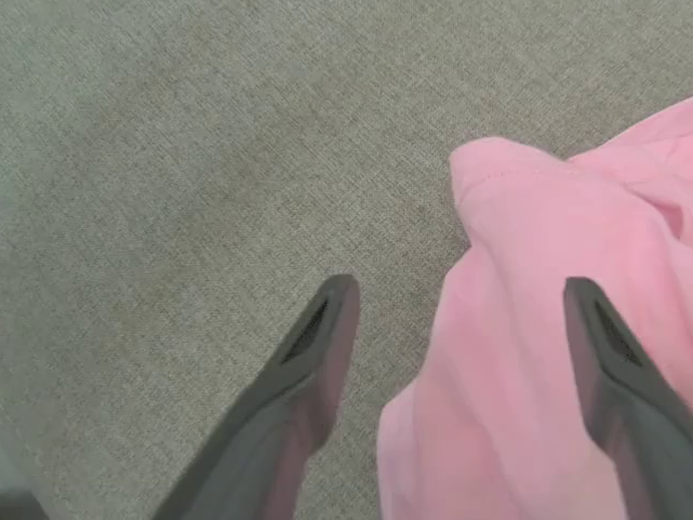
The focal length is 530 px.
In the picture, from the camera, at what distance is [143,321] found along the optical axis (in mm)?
194

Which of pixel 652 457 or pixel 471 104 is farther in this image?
pixel 471 104

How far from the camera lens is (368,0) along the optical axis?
0.684ft

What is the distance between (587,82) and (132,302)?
0.583 ft

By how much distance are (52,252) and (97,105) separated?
0.06 meters

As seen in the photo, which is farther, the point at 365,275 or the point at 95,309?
the point at 95,309

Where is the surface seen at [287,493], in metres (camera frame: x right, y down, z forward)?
(-0.008, 0.032, 0.078)

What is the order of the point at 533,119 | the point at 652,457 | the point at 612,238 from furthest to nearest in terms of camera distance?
the point at 533,119 → the point at 612,238 → the point at 652,457

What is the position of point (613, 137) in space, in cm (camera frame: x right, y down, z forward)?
(9.0, -4.1, 16.7)

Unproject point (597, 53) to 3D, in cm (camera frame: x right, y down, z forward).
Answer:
(9.5, -8.0, 18.7)

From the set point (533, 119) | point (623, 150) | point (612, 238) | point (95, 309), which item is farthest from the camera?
point (95, 309)

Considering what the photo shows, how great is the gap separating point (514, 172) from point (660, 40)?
11.1 centimetres

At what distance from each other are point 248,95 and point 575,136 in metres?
0.12

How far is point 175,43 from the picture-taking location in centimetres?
21.7

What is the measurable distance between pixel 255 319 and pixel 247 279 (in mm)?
14

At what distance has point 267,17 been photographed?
213 millimetres

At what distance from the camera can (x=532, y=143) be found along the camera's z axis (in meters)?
0.18

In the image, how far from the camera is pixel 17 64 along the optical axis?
236mm

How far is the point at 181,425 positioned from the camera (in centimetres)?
18.4

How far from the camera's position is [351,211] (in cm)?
18.3

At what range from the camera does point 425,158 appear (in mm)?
182

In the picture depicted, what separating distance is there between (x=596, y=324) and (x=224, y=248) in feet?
0.44
